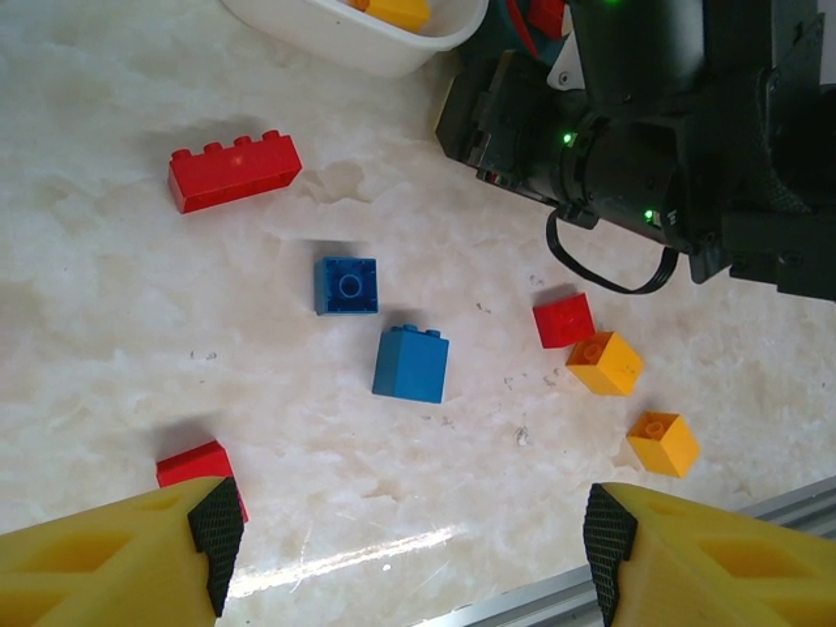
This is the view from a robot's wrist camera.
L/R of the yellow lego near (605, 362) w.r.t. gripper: right
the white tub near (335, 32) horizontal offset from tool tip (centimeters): 4.3 to the left
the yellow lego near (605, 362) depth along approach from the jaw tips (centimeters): 24.6
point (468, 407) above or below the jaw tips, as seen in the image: above
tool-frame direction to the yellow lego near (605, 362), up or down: down
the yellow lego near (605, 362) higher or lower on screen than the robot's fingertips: higher
